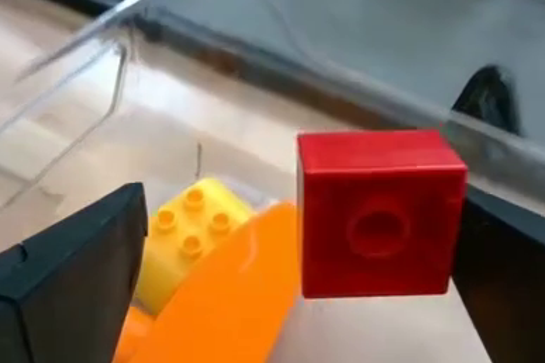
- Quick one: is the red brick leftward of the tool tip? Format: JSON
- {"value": false}
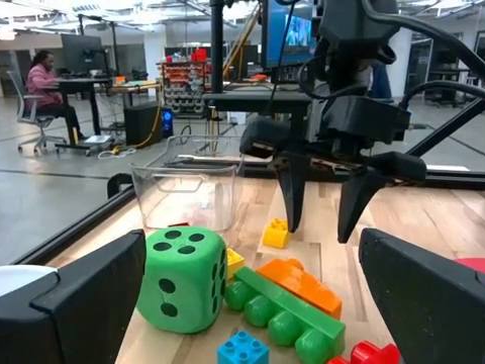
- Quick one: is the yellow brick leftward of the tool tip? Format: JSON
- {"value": false}
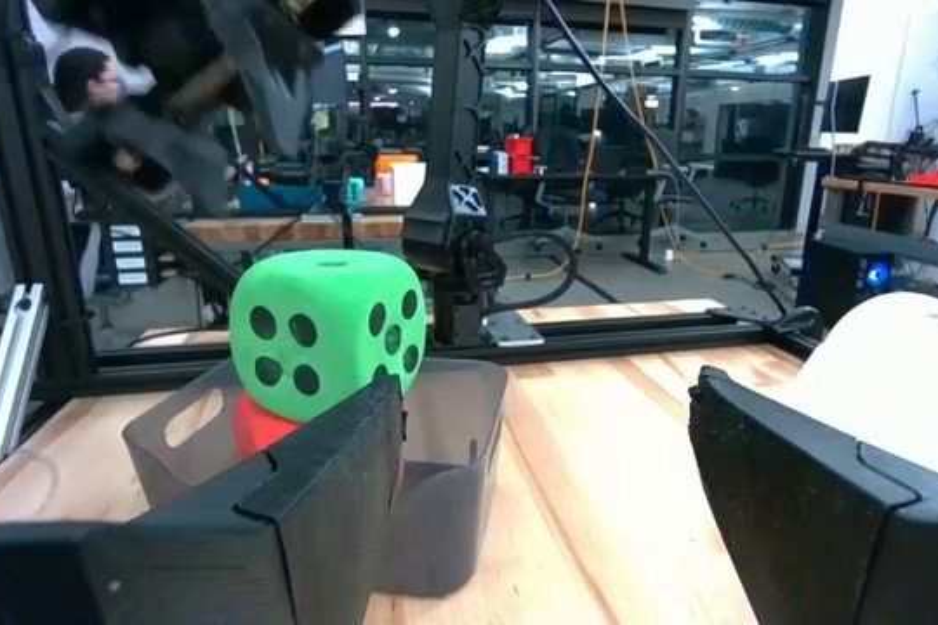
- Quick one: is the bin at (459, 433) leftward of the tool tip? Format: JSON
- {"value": true}
